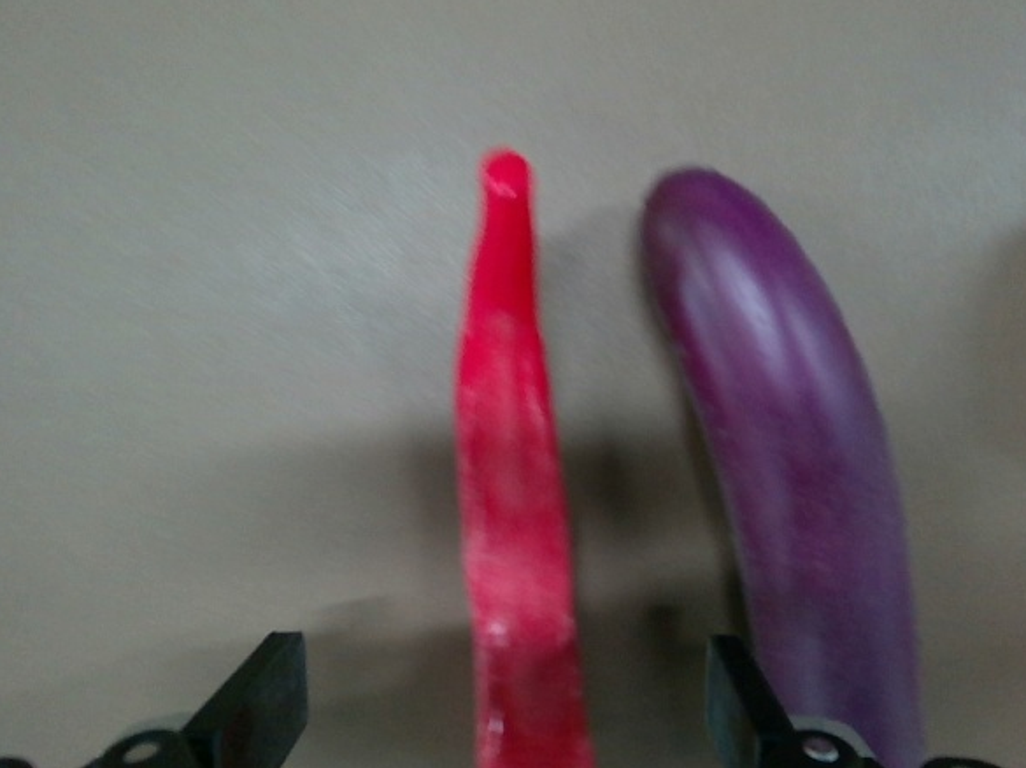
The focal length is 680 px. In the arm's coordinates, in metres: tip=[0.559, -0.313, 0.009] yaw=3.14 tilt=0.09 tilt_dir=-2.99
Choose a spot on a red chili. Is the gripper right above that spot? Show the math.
Red chili: pixel (532, 723)
Spot straight below the gripper: (508, 650)
Gap right in the picture ≈ 0.005 m
Gap up in the picture ≈ -0.016 m
Picture right, in the arm's axes = (cos(yaw), sin(yaw)) = (cos(3.14), sin(3.14)) = (-1.000, 0.002)
Picture up, in the arm's axes = (-sin(yaw), cos(yaw)) = (-0.002, -1.000)
Move = gap right × picture right + gap up × picture up = 0.005 × (-1.000, 0.002) + (-0.016) × (-0.002, -1.000) = (-0.005, 0.016) m
Goal = tip + move = (0.559, -0.313) + (-0.005, 0.016) = (0.554, -0.297) m
Length of the move = √((-0.005)² + 0.016²) = 0.017 m
Lined up (within 0.02 m)? 0.017 < 0.02, so yes
